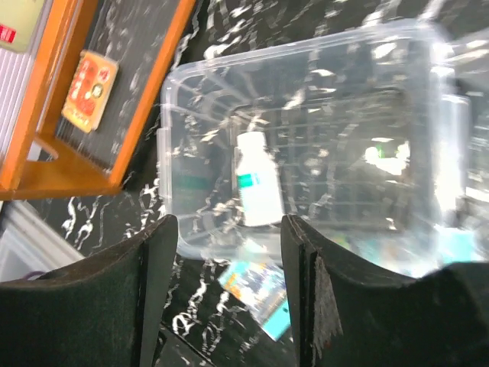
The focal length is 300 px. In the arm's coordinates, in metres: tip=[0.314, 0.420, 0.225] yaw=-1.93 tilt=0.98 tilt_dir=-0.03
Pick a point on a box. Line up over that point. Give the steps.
Box: pixel (306, 115)
Spot straight below the gripper: (313, 205)
Error right in the picture ≈ -0.007 m
Error up in the picture ≈ 0.101 m
Picture right, in the arm's axes = (cos(yaw), sin(yaw)) = (cos(-1.93), sin(-1.93)) = (-0.352, -0.936)
Picture up, in the arm's axes = (-sin(yaw), cos(yaw)) = (0.936, -0.352)
Move = error right · picture right + error up · picture up = -0.007 · (-0.352, -0.936) + 0.101 · (0.936, -0.352) = (0.097, -0.029) m
Target = tip + move = (0.314, 0.420) + (0.097, -0.029) = (0.411, 0.391) m
Length of the move = √(0.097² + (-0.029)²) = 0.101 m
Lined up before moving (within 0.02 m)? 0.101 ≥ 0.02, so no
